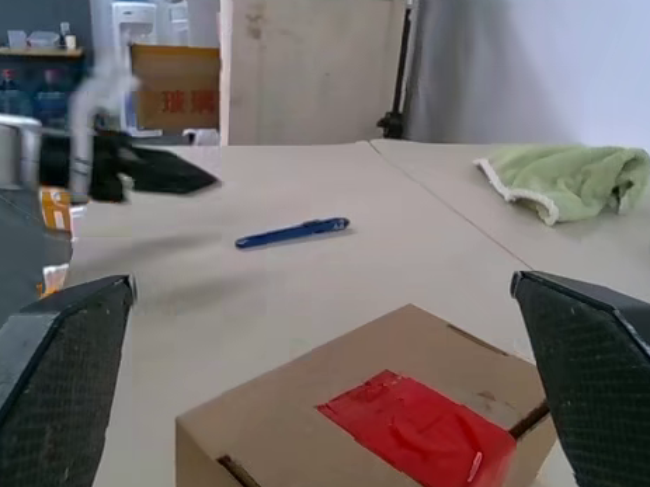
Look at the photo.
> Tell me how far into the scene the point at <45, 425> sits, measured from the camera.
Roughly 6.5 cm
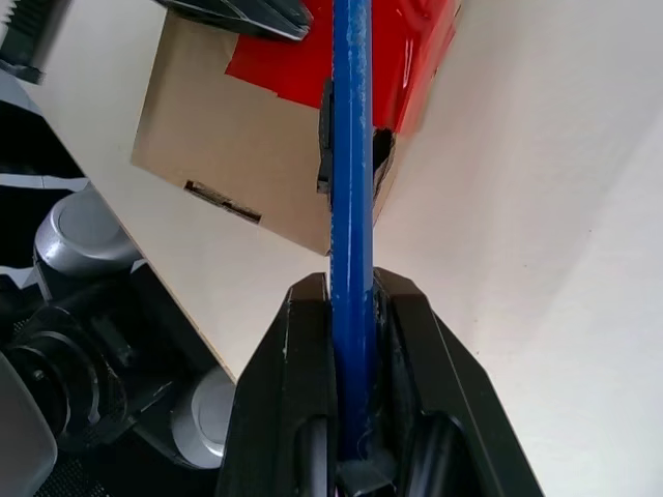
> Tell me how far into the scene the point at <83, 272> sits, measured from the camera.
Roughly 36.7 cm
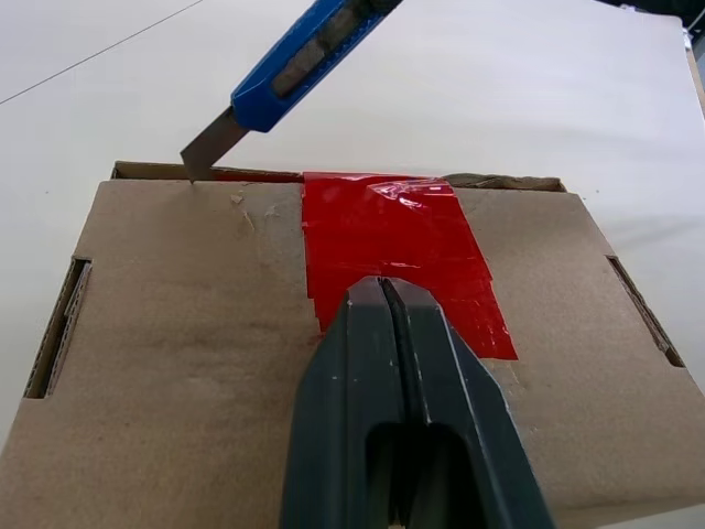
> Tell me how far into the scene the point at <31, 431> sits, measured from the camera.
Roughly 7.7 cm
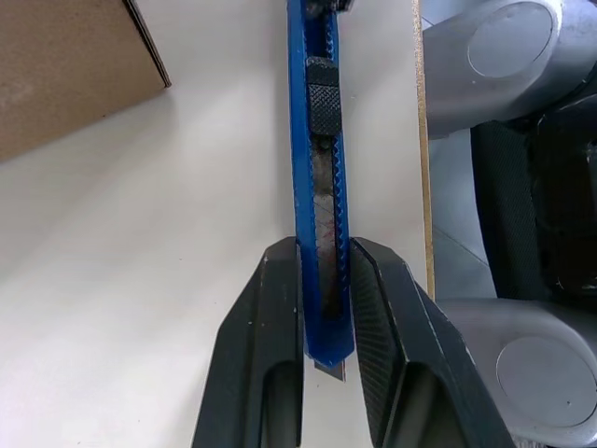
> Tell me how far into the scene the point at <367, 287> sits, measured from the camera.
Roughly 7.8 cm
